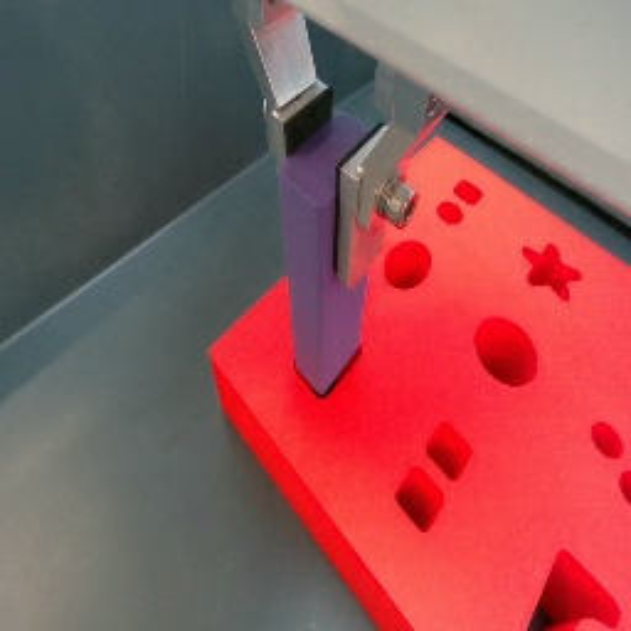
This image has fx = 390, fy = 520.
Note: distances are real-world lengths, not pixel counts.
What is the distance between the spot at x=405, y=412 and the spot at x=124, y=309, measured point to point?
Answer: ~20.7 cm
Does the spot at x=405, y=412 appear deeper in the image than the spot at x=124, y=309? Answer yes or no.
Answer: no
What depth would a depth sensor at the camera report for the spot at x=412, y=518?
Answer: ~21.0 cm
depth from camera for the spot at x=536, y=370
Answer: ~21.2 cm
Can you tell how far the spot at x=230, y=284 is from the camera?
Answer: ~29.6 cm
